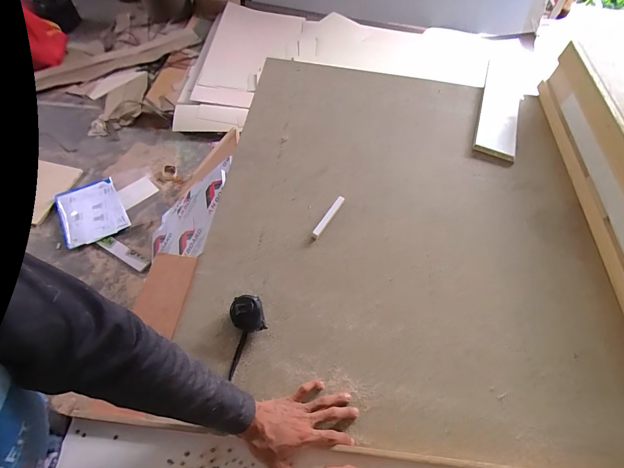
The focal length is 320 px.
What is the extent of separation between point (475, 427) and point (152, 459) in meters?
0.517

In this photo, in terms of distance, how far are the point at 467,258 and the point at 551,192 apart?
0.307m

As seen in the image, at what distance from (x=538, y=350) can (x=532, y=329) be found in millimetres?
39

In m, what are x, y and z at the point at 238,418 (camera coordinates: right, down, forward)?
(-0.101, 0.256, 0.448)

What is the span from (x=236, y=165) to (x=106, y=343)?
1.825 feet

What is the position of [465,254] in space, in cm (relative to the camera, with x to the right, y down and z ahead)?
(34.6, 4.6, 72.9)

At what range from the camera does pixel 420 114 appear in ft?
3.197

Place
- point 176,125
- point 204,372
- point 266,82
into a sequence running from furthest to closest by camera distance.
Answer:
1. point 176,125
2. point 266,82
3. point 204,372

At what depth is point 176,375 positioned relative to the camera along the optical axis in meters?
0.391

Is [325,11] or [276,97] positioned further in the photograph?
[325,11]

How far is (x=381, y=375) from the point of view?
0.578 metres

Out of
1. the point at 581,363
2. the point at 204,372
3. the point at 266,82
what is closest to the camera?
the point at 204,372

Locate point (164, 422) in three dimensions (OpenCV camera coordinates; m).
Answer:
(-0.224, 0.287, 0.491)

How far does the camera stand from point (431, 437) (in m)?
0.536

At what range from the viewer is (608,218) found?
0.753m

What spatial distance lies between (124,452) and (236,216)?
449mm

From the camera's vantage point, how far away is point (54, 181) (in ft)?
5.522

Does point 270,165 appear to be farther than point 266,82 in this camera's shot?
No

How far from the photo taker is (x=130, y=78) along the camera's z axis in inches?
85.14

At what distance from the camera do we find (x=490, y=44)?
7.107 ft

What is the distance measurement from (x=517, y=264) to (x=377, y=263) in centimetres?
31.4

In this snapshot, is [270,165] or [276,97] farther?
[276,97]

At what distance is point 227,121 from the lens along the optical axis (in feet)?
6.314
